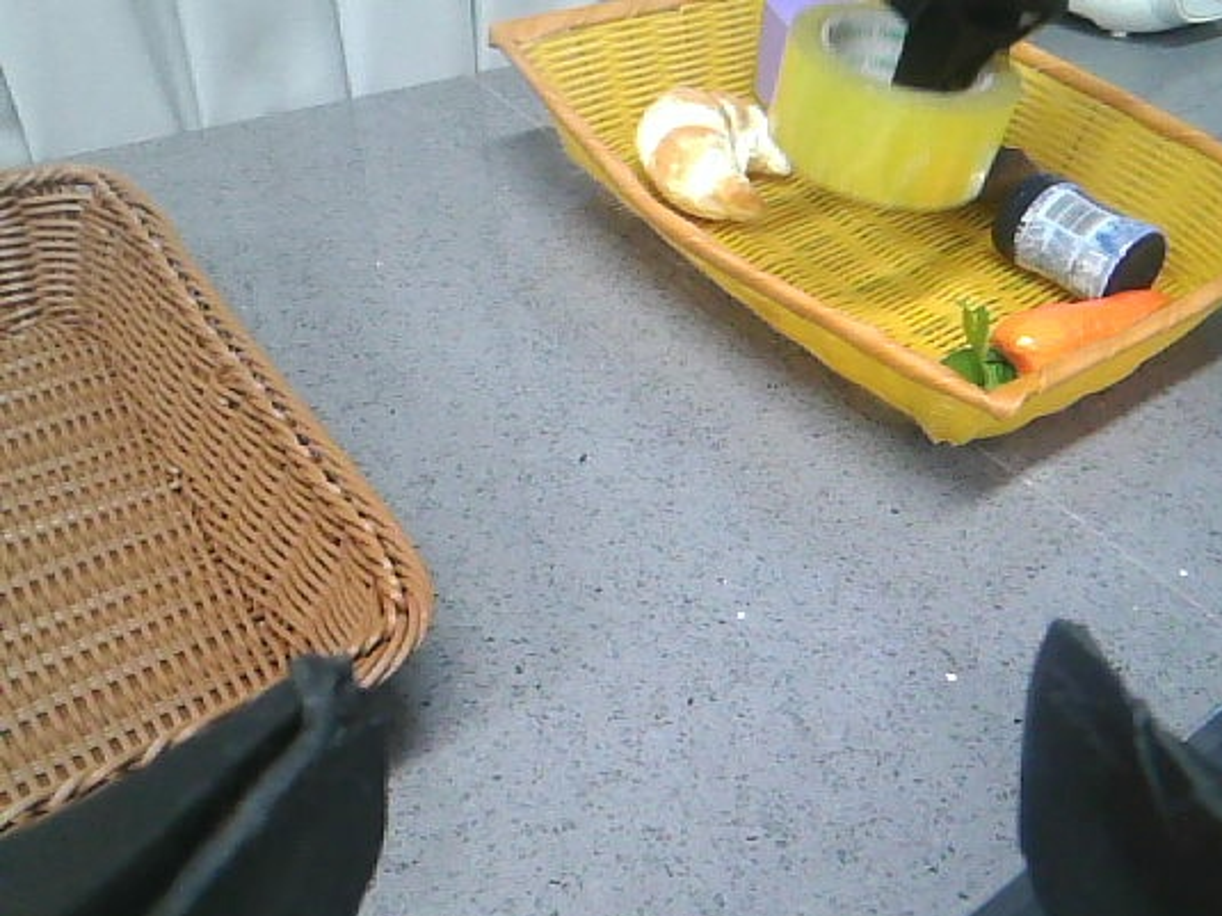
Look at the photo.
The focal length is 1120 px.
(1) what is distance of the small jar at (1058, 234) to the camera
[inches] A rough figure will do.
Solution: Roughly 23 inches from the viewpoint.
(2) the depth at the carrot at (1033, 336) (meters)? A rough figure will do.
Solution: I'd estimate 0.50 meters.
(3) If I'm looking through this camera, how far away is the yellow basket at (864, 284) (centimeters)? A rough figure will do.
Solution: Somewhere near 59 centimeters.
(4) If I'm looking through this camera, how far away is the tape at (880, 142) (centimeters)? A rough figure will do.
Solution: Roughly 49 centimeters.
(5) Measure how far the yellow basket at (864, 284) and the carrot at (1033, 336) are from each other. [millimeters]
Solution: Close to 124 millimeters.
